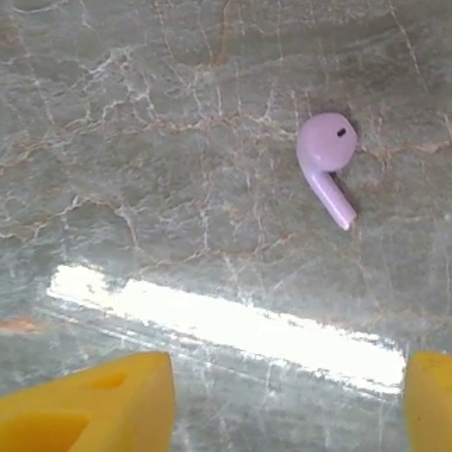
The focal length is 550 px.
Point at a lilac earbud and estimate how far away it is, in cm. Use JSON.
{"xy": [326, 139], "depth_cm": 14.5}
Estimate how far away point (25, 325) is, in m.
0.186
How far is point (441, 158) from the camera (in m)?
0.151
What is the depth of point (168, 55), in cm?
15.9
